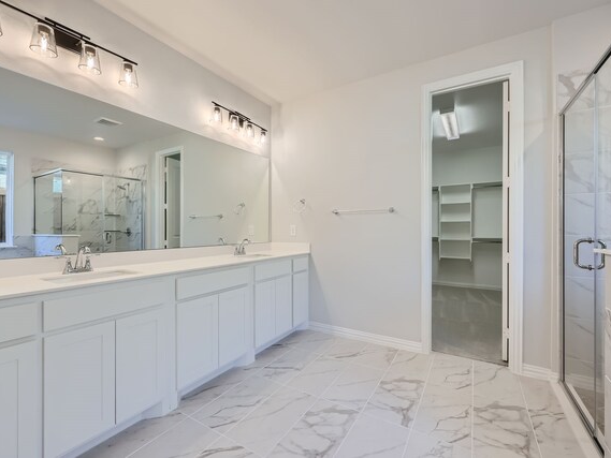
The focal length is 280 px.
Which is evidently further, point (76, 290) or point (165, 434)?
point (165, 434)

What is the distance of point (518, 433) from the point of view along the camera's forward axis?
1.55m

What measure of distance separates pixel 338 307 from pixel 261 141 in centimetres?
205

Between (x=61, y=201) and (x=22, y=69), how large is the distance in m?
0.74

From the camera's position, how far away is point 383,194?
2733 mm

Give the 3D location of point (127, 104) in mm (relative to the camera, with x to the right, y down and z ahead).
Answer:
(-1271, -889, 2034)

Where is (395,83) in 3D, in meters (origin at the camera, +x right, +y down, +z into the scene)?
(0.85, -1.38, 2.68)

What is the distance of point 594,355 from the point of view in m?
1.60

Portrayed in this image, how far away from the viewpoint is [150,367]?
160 cm

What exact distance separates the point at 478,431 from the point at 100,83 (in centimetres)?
314

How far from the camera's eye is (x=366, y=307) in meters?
2.83

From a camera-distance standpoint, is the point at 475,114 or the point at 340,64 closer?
the point at 340,64

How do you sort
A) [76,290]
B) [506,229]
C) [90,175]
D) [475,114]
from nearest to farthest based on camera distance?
[76,290] → [90,175] → [506,229] → [475,114]

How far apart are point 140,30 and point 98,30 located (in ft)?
1.04

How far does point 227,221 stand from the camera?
2.86 meters

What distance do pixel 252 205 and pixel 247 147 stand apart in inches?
24.9

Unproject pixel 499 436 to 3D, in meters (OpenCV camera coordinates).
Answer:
(1.05, 1.12, 1.53)

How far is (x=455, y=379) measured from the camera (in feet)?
6.97

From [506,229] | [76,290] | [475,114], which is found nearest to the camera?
[76,290]

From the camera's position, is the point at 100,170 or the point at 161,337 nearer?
the point at 161,337

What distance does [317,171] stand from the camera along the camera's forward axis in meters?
3.11

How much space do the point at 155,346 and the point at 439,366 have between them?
212 centimetres

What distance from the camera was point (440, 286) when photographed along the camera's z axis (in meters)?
5.56
